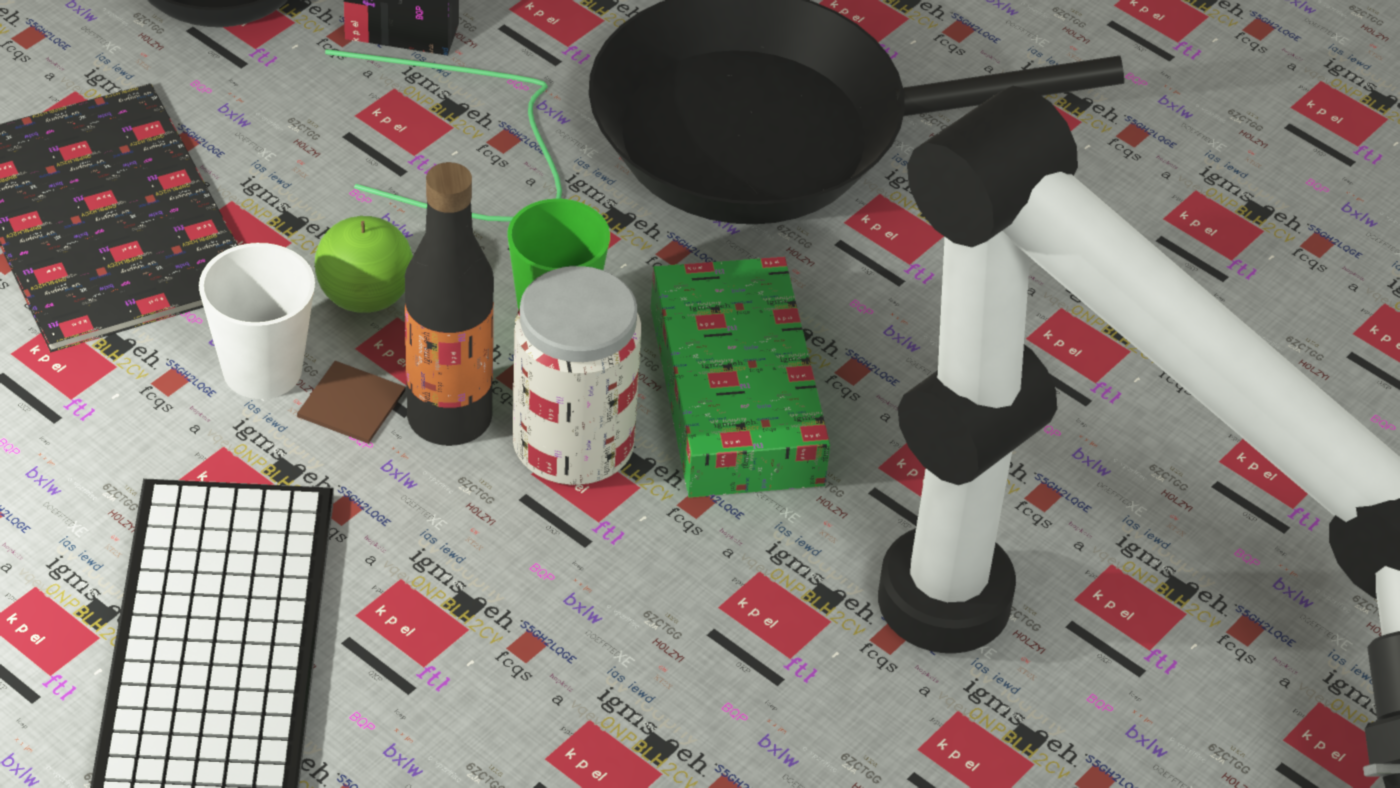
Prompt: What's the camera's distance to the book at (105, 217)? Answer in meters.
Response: 2.45

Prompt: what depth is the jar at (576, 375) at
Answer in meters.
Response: 2.23

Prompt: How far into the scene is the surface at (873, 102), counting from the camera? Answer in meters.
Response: 2.57

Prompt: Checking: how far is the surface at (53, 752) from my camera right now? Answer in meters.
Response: 2.14

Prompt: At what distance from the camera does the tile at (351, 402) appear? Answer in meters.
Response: 2.35

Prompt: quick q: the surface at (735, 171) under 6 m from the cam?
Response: Yes.

